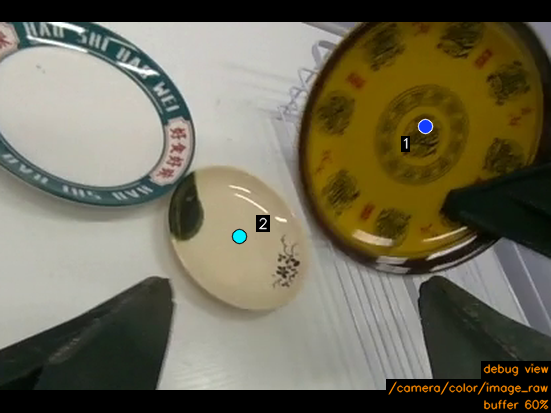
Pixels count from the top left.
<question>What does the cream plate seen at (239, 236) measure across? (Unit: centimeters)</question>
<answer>Just about 14.9 cm.</answer>
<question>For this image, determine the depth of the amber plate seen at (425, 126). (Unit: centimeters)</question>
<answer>Around 27.6 cm.</answer>
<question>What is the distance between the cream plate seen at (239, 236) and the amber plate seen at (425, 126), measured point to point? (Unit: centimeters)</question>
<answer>Around 26.6 cm, point to point.</answer>
